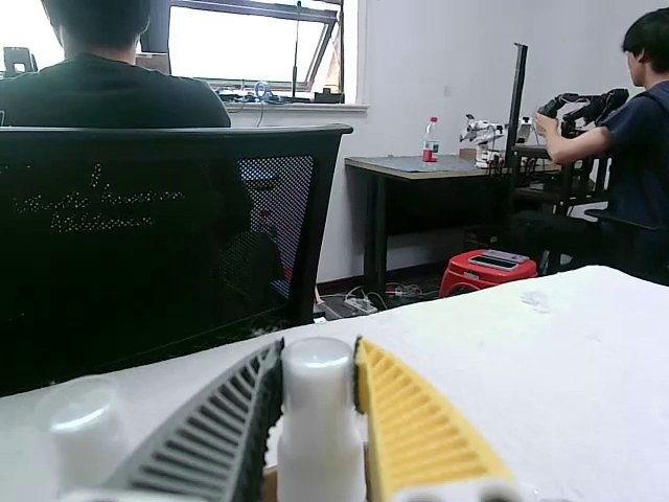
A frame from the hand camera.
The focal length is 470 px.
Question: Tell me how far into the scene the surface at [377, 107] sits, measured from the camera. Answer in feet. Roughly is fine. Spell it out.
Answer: Eight feet

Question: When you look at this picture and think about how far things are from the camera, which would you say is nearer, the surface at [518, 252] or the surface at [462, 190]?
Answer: The surface at [518, 252]

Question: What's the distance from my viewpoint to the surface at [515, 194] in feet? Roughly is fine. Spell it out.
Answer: Seven feet

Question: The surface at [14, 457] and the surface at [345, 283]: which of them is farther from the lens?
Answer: The surface at [345, 283]

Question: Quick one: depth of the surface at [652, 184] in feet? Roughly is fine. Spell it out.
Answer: Five feet

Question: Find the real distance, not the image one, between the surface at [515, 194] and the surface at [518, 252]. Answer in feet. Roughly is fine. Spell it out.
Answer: One foot

